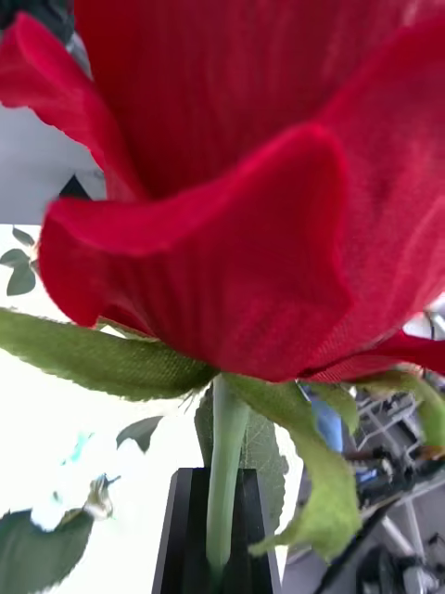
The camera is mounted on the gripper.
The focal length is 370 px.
The distance between the camera and pixel 137,476 comes out to 48.7 cm.
The distance between the camera and pixel 292,486 comes out to 75.9 cm.
The distance between the camera and pixel 70,189 comes out to 229.5 cm.
The distance between the camera and pixel 430,567 comes out to 224.2 cm.
The distance between the camera and pixel 22,290 comes out to 53.8 cm.
